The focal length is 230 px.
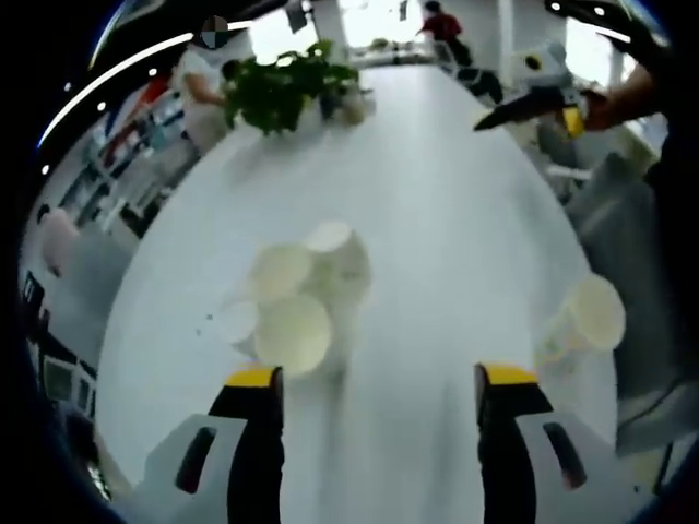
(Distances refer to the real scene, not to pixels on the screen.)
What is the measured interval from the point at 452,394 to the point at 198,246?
535mm

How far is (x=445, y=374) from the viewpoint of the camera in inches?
8.50

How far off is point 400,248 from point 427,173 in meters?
0.183

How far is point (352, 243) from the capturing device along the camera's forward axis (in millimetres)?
233

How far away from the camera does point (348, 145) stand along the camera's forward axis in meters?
0.503

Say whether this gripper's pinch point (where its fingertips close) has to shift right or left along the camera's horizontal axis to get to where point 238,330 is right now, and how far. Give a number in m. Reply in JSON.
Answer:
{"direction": "left", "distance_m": 0.124}

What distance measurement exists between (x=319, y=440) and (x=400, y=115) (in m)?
0.759

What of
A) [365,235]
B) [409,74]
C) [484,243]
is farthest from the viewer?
[409,74]

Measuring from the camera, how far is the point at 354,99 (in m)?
0.530

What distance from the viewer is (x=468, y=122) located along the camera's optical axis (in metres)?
0.513

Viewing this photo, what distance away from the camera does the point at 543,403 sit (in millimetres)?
61

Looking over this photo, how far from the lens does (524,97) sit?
21.4 centimetres

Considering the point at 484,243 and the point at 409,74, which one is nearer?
the point at 484,243

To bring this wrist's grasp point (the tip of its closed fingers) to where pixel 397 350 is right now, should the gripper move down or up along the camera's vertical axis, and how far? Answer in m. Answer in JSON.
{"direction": "down", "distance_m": 0.038}

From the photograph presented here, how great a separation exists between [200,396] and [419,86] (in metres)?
1.219

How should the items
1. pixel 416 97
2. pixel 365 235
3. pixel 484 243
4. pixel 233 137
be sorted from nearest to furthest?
pixel 484 243, pixel 365 235, pixel 416 97, pixel 233 137

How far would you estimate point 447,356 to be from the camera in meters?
0.227

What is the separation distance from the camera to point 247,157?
0.602m

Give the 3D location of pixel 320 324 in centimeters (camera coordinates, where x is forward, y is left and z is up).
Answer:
(18.8, 4.5, -4.7)

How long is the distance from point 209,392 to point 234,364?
66 mm

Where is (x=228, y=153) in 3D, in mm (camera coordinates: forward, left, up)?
(686, 558, 443)

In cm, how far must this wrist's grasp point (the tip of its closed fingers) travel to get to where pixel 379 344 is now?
12.6

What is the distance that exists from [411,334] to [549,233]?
0.272m

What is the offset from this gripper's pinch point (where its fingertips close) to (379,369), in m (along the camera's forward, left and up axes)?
(0.106, -0.009, -0.056)

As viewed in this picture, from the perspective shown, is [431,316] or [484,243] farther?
[484,243]

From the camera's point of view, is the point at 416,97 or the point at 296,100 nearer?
the point at 296,100

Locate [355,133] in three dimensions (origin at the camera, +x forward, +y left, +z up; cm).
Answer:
(53.7, 4.8, 35.4)
